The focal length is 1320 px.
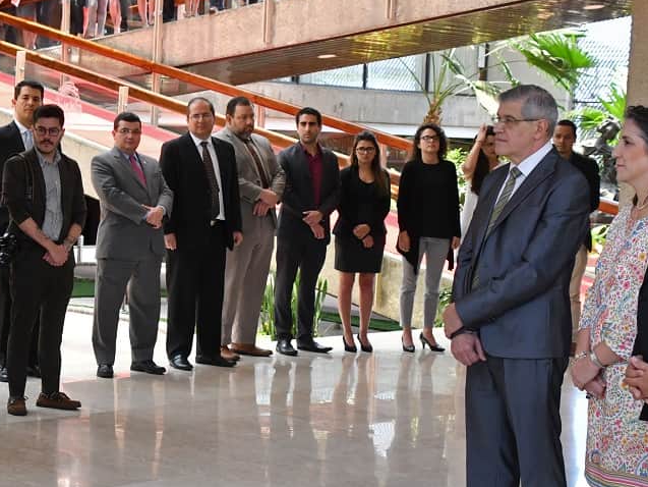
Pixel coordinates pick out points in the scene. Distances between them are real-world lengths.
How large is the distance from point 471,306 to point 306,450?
258 cm

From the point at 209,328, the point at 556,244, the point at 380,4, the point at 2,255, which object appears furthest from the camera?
the point at 380,4

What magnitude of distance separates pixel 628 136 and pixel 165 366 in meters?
5.69

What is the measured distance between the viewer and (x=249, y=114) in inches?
380

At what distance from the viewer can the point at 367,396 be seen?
8.42 m

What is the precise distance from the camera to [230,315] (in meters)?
9.87

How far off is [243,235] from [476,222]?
5.19 metres

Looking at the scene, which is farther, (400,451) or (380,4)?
(380,4)

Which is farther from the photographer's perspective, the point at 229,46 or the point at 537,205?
the point at 229,46

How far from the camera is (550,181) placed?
14.4 feet

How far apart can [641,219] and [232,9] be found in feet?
42.3

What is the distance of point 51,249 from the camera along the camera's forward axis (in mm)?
7360

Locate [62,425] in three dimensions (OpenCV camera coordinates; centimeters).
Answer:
(-142, 99, 713)

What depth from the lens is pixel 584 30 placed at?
24197mm

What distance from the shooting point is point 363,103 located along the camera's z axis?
26.7 metres

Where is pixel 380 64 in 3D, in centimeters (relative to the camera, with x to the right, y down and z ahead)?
(115, -363, 2711)

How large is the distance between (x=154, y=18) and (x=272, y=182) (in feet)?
25.7

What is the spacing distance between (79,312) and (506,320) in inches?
363

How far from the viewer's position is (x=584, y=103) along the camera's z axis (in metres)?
25.0

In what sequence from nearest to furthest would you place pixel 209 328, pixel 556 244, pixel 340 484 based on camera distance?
pixel 556 244
pixel 340 484
pixel 209 328

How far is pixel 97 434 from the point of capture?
22.7 feet

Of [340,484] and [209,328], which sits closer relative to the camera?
[340,484]

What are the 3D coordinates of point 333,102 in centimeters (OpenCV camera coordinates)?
(17, -276, 2601)
